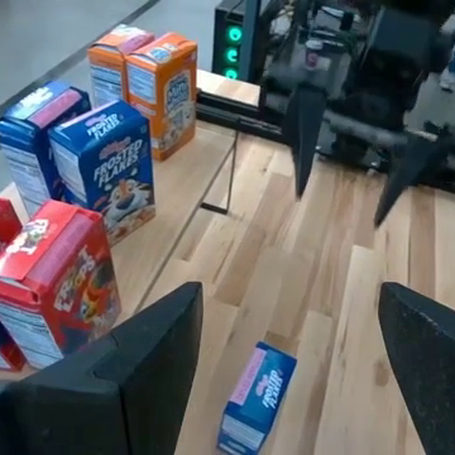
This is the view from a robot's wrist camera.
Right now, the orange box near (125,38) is 42.2 cm from the gripper tips.
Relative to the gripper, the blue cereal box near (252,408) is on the left.
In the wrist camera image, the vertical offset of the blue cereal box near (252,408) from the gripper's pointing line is 20.3 cm down.
